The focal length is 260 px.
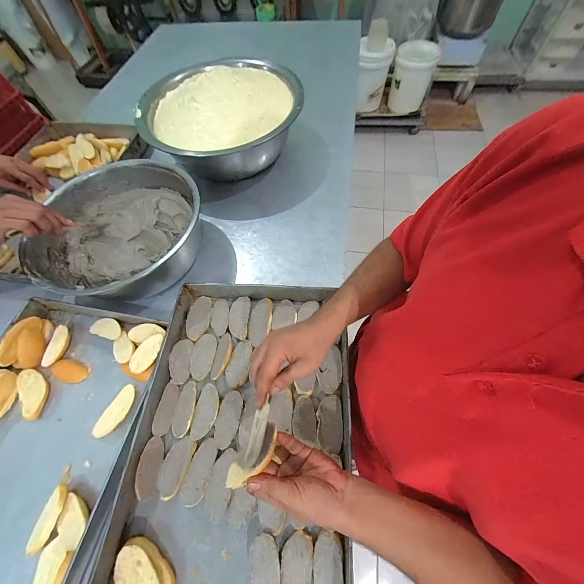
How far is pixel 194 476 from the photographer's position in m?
0.448

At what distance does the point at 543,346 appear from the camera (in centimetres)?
16.9

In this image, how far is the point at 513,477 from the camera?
0.618 ft

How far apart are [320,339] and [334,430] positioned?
0.213 metres

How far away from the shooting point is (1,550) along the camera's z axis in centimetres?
43.2

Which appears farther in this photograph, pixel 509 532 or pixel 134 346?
pixel 134 346

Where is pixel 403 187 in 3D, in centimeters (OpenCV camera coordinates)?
(77.7, -73.1, 179.3)

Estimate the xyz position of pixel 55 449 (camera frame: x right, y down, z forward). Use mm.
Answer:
(-451, 300, 491)

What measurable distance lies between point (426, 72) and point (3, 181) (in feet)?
7.921

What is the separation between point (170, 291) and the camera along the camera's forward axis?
634mm

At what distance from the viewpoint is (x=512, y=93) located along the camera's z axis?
1.952m

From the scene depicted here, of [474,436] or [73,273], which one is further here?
[73,273]

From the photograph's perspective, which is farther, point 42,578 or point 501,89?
point 501,89

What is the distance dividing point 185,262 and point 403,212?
5.058 ft

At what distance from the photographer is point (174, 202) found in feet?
2.286

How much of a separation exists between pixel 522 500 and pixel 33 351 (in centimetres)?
82.2

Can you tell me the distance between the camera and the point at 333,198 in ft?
2.463

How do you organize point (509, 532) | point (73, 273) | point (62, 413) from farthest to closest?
1. point (73, 273)
2. point (62, 413)
3. point (509, 532)

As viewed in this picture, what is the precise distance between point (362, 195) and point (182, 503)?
1.799 m

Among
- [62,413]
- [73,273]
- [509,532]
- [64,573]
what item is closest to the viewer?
[509,532]

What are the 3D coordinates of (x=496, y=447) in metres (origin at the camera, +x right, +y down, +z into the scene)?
(0.157, 0.119, 0.197)

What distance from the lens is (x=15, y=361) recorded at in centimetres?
54.5

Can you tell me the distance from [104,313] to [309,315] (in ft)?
1.511
